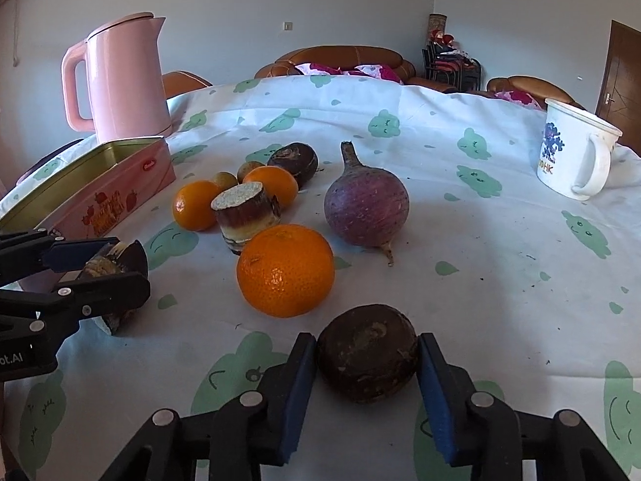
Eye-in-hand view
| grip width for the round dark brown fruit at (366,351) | 3.7 cm |
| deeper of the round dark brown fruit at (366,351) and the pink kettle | the pink kettle |
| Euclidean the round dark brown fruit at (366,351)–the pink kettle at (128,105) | 48.1 cm |
